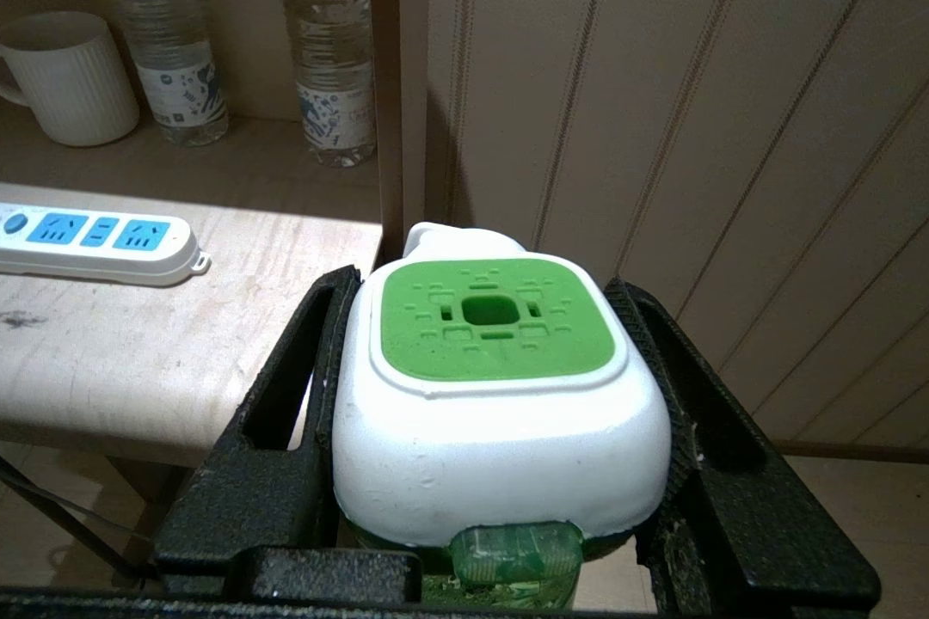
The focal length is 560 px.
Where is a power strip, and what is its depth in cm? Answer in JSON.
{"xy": [130, 248], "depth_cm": 38.3}
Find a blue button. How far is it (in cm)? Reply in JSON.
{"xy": [19, 220], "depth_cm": 39.0}
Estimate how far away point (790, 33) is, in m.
0.479
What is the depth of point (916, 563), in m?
0.933
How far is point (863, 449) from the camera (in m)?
0.972
